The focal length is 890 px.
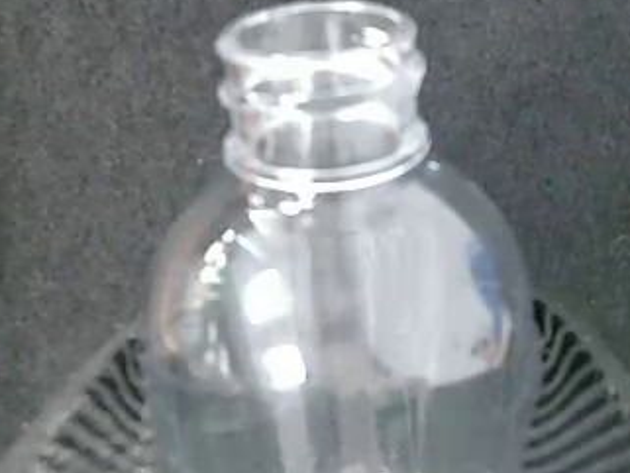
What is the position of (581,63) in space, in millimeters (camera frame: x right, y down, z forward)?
(57, -37, 184)

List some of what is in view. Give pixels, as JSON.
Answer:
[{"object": "clear bottle", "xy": [334, 322]}]

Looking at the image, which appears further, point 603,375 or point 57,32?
point 57,32

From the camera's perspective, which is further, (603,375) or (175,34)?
(175,34)

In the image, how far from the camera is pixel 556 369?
4.51 inches

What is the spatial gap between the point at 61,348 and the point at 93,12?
7.3cm

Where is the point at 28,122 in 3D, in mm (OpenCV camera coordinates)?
(-61, -24, 196)

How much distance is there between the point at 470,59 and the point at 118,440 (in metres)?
0.114

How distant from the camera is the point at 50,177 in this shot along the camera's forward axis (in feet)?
0.634

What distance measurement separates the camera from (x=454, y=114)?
0.608 ft

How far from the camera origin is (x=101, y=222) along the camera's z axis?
190mm

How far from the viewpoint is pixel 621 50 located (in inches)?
7.24

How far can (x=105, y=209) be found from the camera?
0.190 m

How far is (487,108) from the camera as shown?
185 mm

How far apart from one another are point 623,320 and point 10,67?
5.52 inches

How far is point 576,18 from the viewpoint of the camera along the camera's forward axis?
0.611 ft

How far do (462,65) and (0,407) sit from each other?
0.117 meters
